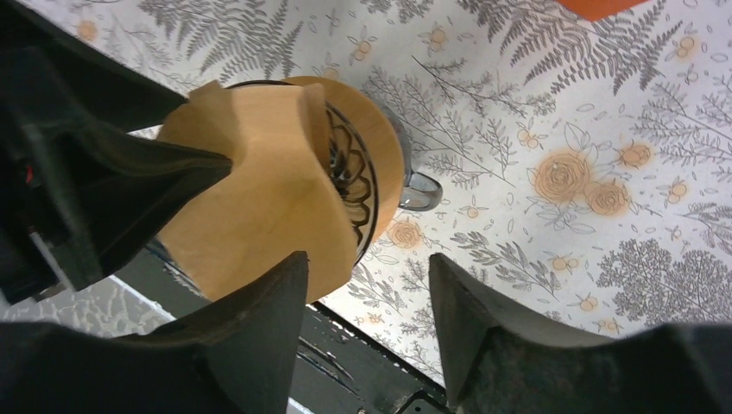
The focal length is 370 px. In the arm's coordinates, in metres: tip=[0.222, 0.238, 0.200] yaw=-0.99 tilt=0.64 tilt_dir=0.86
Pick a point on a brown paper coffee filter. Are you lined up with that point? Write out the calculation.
Brown paper coffee filter: pixel (230, 215)
Spot straight below the gripper: (414, 176)
Gap right in the picture ≈ -0.076 m
Gap up in the picture ≈ 0.007 m, ignoring height (the point only appears below the landing spot because of the viewpoint)
Picture right, in the arm's axes = (cos(yaw), sin(yaw)) = (cos(-0.99), sin(-0.99)) = (0.549, -0.836)
Picture up, in the arm's axes = (-sin(yaw), cos(yaw)) = (0.836, 0.549)
Move = gap right · picture right + gap up · picture up = -0.076 · (0.549, -0.836) + 0.007 · (0.836, 0.549) = (-0.036, 0.067) m
Target = tip + move = (0.222, 0.238) + (-0.036, 0.067) = (0.186, 0.305) m
Length of the move = √((-0.036)² + 0.067²) = 0.076 m
Lined up (within 0.02 m)? 0.076 ≥ 0.02, so no
